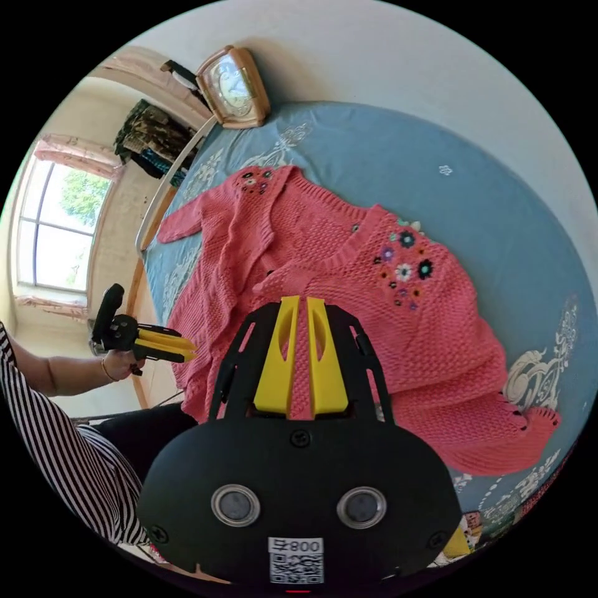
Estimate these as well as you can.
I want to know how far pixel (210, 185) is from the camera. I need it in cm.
That's 50 centimetres.

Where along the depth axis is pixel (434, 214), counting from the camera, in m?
0.20 metres.

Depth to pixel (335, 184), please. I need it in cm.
Approximately 28 centimetres.

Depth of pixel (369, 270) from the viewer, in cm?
Roughly 23 centimetres from the viewpoint.

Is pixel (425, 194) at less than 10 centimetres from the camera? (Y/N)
N.

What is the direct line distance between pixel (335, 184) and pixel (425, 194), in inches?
That's roughly 6 inches.

